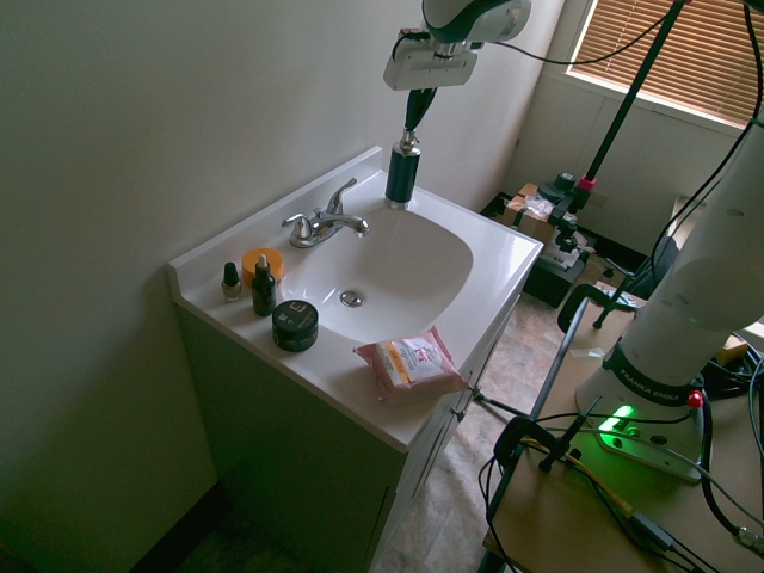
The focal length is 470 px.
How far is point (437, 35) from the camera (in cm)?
70.2
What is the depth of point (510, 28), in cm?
73.1
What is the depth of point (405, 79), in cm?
84.7
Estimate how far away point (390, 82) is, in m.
0.842
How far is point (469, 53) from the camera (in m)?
0.881
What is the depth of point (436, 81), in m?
0.899
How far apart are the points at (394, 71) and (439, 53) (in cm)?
9.0
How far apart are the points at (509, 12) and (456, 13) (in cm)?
10.1
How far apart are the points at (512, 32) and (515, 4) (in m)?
0.044
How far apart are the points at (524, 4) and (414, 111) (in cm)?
27.8
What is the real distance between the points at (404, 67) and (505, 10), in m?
0.192
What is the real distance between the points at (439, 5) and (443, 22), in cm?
2.2
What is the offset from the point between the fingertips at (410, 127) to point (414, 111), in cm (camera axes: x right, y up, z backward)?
0.7, 1.6, 4.5
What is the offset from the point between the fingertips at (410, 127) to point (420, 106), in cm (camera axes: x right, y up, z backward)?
1.9, 2.5, 4.5
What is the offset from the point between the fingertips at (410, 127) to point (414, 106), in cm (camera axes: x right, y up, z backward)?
0.6, 2.3, 5.2
